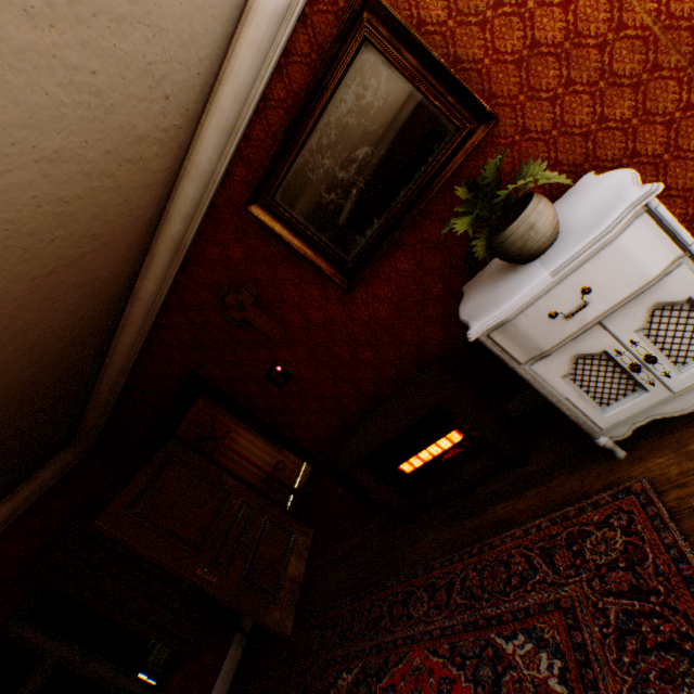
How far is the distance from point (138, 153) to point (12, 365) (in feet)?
5.29

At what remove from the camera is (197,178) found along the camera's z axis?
96.0 inches

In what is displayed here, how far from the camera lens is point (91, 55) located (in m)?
1.35

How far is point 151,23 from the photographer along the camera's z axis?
148 cm

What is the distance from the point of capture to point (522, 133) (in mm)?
1980

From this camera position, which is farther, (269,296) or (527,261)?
(269,296)

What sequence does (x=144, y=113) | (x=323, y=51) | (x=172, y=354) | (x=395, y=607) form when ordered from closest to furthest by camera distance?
(x=144, y=113) < (x=323, y=51) < (x=395, y=607) < (x=172, y=354)

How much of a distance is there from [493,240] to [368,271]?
964 millimetres

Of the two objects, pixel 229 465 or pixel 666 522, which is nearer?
pixel 666 522

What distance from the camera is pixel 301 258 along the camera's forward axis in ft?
8.68

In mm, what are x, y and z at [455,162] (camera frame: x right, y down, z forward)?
(651, -1104, 2072)

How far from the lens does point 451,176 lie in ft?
6.89

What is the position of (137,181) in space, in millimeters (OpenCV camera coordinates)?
(-1264, -996, 2090)

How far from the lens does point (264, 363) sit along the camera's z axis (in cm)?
325

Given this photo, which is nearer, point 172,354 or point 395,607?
point 395,607

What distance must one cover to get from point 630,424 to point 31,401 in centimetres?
421

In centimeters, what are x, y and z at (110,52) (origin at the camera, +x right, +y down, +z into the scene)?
(-96, -119, 141)

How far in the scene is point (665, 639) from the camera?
4.54ft

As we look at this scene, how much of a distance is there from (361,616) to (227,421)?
13.1ft

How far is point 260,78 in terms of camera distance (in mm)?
2082

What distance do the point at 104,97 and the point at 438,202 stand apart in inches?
71.5

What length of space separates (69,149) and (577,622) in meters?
3.22

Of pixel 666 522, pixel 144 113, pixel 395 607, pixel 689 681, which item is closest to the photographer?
pixel 689 681
